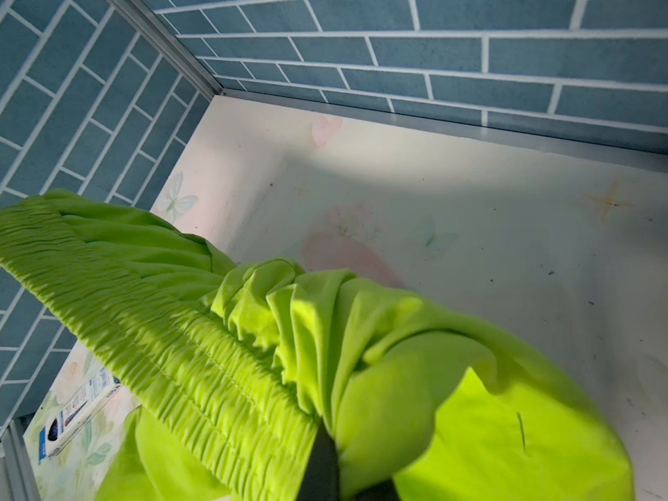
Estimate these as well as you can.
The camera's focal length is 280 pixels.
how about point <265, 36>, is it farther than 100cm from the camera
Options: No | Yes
No
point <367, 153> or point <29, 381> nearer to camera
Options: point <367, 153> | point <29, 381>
point <367, 153>
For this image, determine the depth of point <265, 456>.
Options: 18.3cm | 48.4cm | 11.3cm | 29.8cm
11.3cm
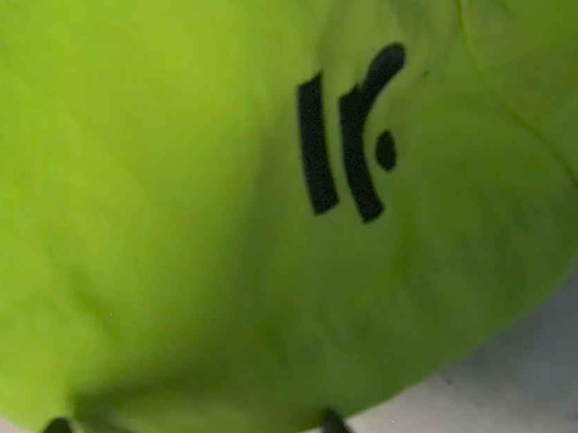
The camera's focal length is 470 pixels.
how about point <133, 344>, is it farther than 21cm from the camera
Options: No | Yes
No
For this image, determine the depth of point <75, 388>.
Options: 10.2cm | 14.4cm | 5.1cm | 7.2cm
10.2cm
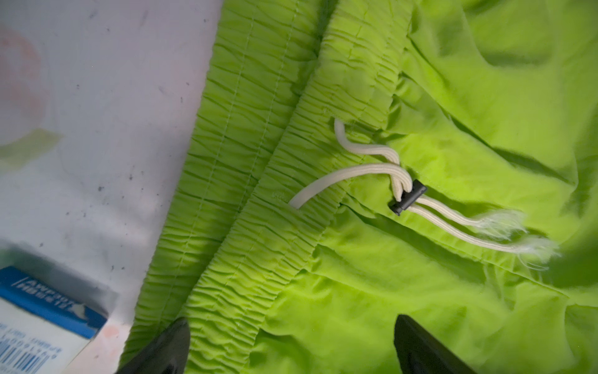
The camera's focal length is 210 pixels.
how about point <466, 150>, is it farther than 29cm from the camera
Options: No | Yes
No
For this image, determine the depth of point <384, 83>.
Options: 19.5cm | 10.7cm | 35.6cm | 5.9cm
10.7cm
